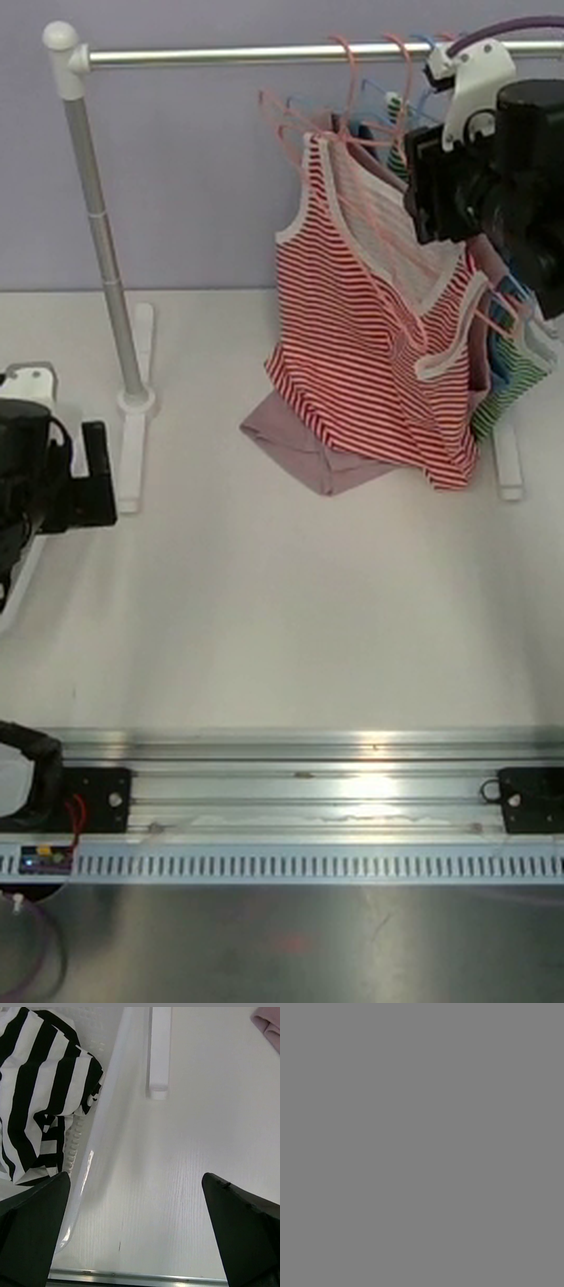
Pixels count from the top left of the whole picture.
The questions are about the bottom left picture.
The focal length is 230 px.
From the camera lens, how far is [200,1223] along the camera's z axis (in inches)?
14.24

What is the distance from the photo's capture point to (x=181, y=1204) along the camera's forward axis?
0.362m

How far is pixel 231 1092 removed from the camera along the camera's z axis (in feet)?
1.191

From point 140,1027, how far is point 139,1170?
8.96 inches

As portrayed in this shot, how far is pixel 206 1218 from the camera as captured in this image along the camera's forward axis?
362 millimetres

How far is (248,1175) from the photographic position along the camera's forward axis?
362 mm

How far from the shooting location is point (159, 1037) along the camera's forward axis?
0.345 m

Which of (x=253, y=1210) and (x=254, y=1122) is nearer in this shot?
(x=253, y=1210)

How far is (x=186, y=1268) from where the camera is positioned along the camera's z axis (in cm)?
36.1

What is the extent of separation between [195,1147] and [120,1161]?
12.1 cm

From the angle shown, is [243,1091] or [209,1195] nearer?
[209,1195]

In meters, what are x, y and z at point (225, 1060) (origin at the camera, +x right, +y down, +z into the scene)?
(0.138, -0.139, 0.363)

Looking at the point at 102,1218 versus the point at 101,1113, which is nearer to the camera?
the point at 101,1113

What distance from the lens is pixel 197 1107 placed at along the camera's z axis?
0.363 m

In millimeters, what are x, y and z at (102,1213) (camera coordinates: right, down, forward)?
(-59, 106, 361)

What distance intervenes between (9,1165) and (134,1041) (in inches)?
10.24

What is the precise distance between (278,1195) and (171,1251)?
194 mm

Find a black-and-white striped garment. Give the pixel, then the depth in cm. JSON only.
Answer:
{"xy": [29, 1094], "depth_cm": 25.5}
